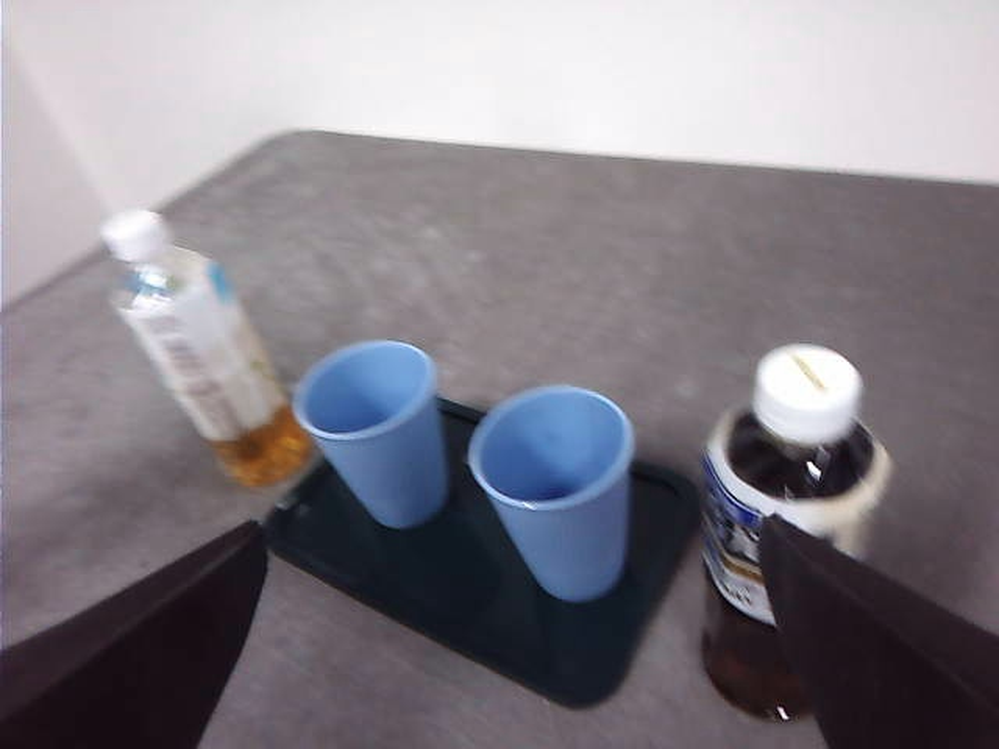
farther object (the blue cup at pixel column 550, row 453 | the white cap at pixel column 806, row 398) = blue cup
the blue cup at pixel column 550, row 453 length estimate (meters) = 0.116
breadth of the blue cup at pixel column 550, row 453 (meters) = 0.076
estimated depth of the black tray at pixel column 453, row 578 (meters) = 0.434
